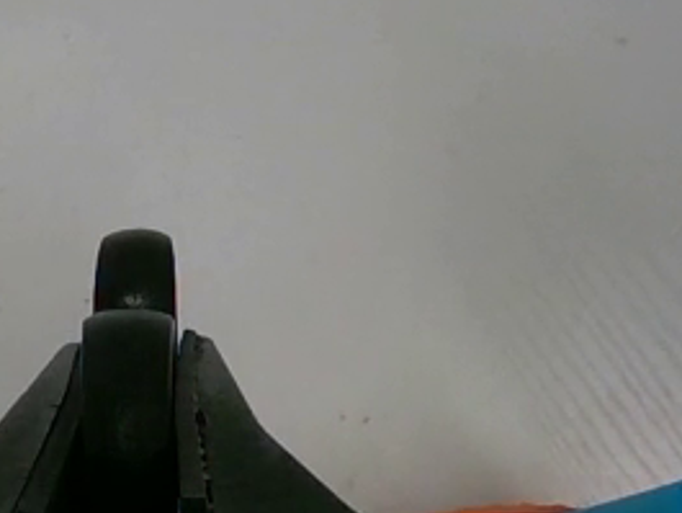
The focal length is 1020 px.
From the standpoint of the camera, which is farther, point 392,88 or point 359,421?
point 392,88

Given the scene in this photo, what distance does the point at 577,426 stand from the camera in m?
0.299

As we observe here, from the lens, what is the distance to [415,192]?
321 mm

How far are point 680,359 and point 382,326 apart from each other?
0.271 ft

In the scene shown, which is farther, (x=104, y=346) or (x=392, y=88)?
(x=392, y=88)

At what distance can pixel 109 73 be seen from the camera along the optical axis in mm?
343

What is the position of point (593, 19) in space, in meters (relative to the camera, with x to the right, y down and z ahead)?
(0.077, -0.073, 0.329)

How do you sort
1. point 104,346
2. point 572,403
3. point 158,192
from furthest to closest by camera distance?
1. point 158,192
2. point 572,403
3. point 104,346

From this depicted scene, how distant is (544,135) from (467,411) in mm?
87

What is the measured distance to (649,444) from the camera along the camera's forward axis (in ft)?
0.972

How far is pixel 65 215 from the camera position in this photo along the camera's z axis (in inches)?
13.08

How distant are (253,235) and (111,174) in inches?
2.12

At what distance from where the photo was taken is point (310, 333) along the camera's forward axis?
1.029 ft

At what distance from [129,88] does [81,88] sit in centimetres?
1.8

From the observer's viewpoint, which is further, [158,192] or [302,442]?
[158,192]

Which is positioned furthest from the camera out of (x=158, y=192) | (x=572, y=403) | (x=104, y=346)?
(x=158, y=192)

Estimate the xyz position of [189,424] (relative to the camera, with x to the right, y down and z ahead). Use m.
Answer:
(-0.016, 0.018, 0.108)

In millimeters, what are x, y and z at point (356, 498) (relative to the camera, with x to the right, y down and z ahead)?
(4, 70, 301)

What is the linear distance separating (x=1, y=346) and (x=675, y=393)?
204mm

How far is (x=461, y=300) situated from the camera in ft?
1.021

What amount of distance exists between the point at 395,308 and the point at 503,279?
33 mm

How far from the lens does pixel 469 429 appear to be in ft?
0.991

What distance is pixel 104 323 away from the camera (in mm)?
120
